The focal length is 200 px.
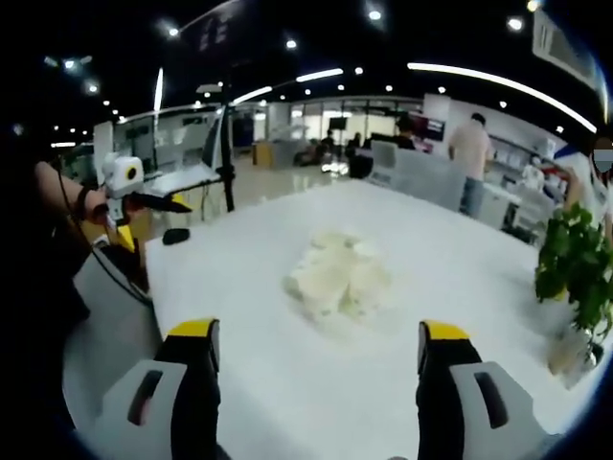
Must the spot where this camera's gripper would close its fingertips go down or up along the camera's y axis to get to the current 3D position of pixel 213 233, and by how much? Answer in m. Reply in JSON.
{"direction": "up", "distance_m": 0.055}

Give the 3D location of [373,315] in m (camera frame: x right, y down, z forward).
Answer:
(0.105, 0.153, 0.345)

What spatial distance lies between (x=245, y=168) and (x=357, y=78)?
4.064 metres

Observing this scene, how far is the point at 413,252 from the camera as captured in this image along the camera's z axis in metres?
0.542

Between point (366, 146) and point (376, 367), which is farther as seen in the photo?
point (366, 146)

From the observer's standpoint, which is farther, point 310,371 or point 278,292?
point 278,292

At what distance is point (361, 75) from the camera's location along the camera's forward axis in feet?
12.646

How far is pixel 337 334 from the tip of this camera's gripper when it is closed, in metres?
0.214

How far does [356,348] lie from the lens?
0.283m

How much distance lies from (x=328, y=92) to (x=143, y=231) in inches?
230.97

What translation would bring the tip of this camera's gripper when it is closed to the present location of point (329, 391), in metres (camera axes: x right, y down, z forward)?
(0.008, 0.162, 0.089)

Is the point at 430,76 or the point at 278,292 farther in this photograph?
the point at 430,76

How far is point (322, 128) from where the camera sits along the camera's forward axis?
5.478m

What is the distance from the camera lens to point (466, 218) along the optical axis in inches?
32.63

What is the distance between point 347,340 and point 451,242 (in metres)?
0.542

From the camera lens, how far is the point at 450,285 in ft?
1.351

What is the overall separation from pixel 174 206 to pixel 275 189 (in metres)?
3.701

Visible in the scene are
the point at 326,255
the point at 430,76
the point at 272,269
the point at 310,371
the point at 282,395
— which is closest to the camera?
the point at 282,395

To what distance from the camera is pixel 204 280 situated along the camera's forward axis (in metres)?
0.400

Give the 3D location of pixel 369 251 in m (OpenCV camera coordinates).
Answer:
(0.105, 0.036, 0.390)

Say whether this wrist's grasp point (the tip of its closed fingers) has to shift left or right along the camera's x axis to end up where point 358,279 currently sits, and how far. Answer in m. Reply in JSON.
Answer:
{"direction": "right", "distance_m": 0.056}

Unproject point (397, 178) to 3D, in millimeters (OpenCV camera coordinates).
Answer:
(494, -328, 1130)

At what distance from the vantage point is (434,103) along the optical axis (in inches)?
143.17

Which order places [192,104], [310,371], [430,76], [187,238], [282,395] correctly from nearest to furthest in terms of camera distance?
1. [282,395]
2. [310,371]
3. [187,238]
4. [430,76]
5. [192,104]

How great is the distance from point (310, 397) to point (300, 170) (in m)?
5.610

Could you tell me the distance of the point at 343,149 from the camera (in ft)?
16.781

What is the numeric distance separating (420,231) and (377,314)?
0.448 m
